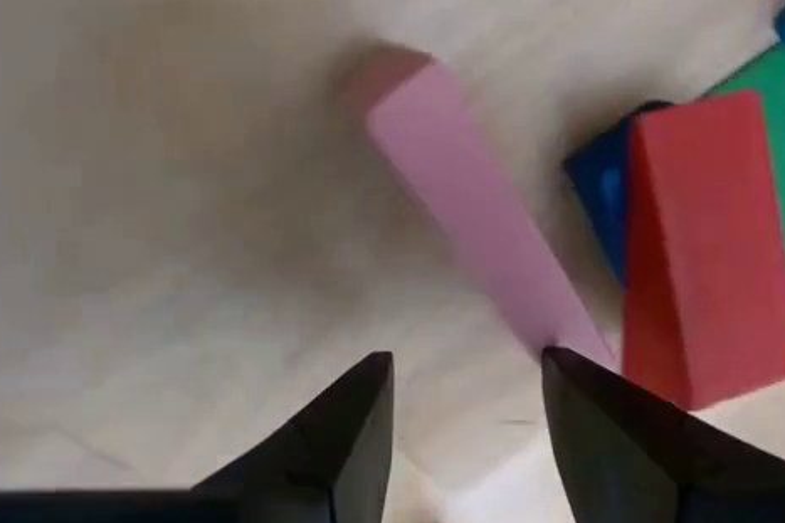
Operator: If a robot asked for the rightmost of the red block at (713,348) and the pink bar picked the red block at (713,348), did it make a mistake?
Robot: No
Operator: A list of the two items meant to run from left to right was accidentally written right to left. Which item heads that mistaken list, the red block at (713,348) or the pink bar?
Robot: The red block
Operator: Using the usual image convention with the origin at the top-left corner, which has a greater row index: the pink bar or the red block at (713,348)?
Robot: The red block
